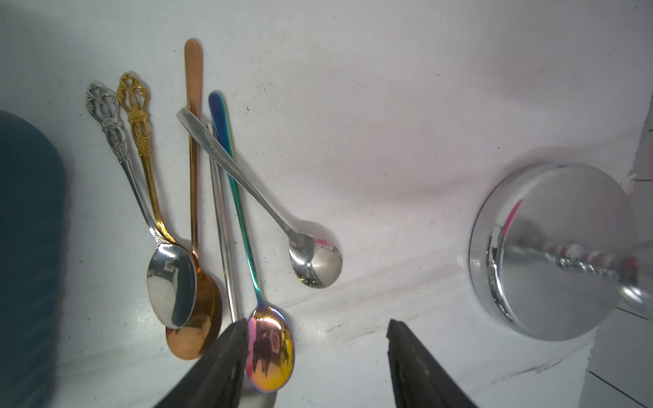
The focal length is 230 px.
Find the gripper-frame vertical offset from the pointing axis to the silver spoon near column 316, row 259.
down 3.1 centimetres
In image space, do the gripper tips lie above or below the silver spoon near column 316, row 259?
below
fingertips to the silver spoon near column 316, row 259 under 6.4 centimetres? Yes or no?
no
